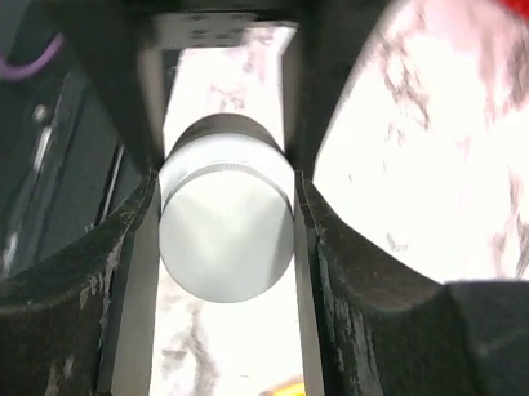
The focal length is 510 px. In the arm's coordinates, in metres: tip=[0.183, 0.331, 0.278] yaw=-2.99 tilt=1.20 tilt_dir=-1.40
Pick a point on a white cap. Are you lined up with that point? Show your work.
White cap: pixel (226, 237)
Going straight down, the gripper lands at: (230, 192)
Error right in the picture ≈ 0.000 m
Error up in the picture ≈ -0.014 m
Picture right, in the arm's axes = (cos(yaw), sin(yaw)) = (cos(-2.99), sin(-2.99)) = (-0.989, -0.151)
Picture up, in the arm's axes = (-sin(yaw), cos(yaw)) = (0.151, -0.989)
Move = error right × picture right + error up × picture up = 0.000 × (-0.989, -0.151) + (-0.014) × (0.151, -0.989) = (-0.002, 0.014) m
New position = tip + move = (0.183, 0.331) + (-0.002, 0.014) = (0.181, 0.345) m
Distance to move = √((-0.002)² + 0.014²) = 0.014 m
Lined up (within 0.02 m)? 0.014 < 0.02, so yes
